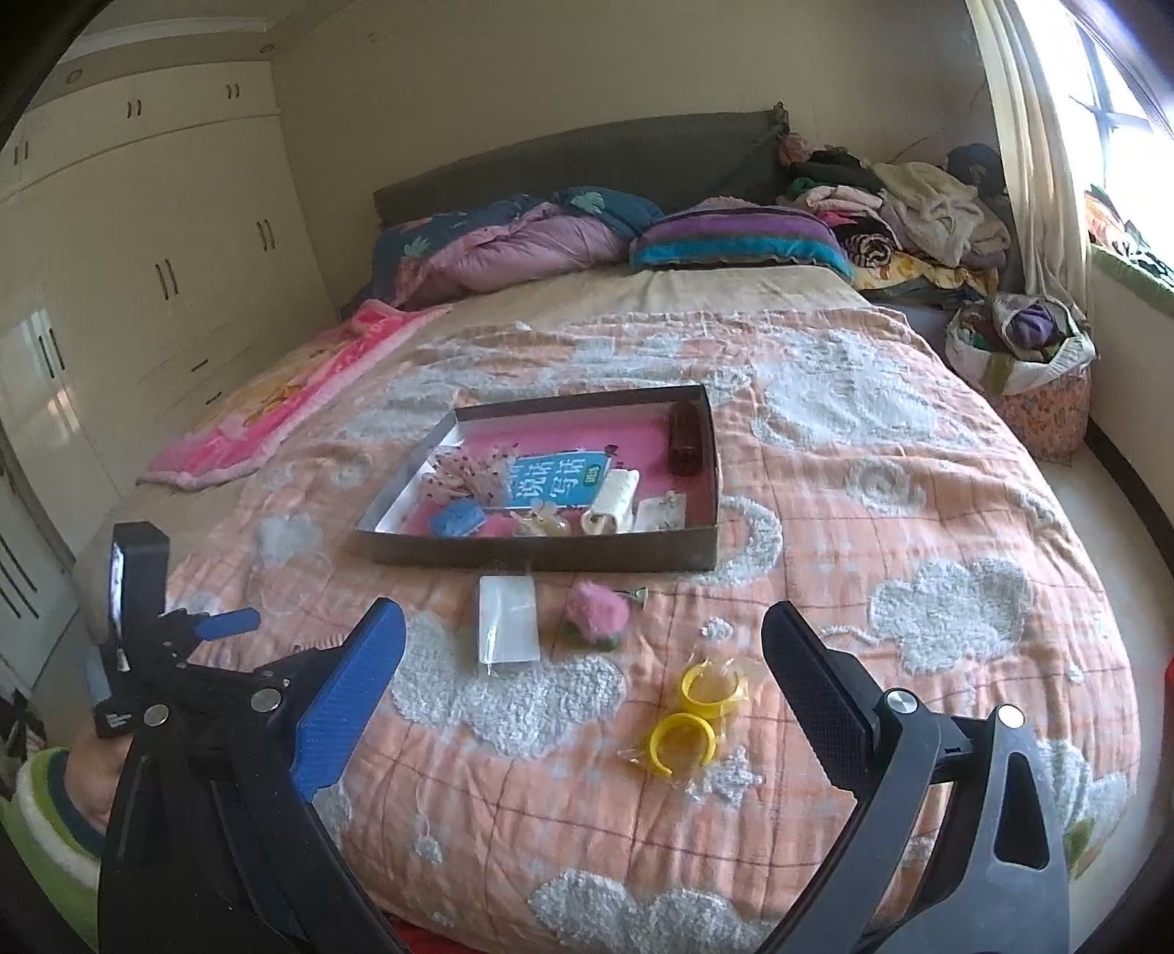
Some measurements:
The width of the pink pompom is 1.5 inches.
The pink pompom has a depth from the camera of 10.5 inches.
